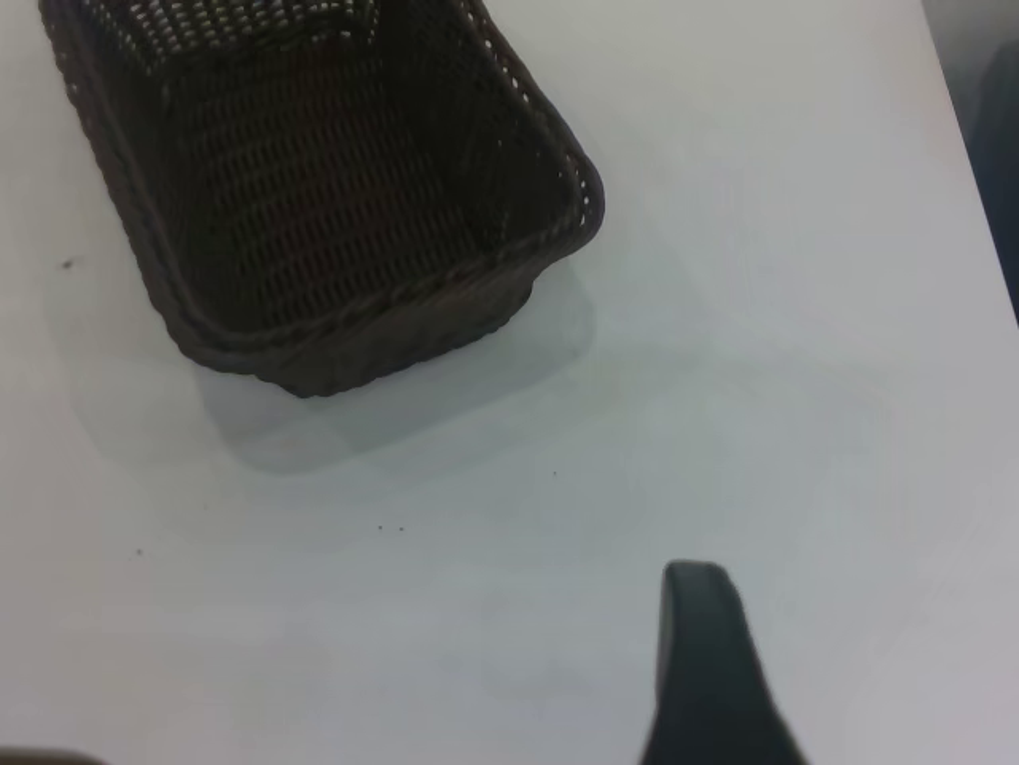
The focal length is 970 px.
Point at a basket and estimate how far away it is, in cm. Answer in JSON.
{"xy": [320, 360], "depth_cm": 42.4}
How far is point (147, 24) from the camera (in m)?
0.543
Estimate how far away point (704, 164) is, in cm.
58.3
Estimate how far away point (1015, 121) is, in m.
0.729
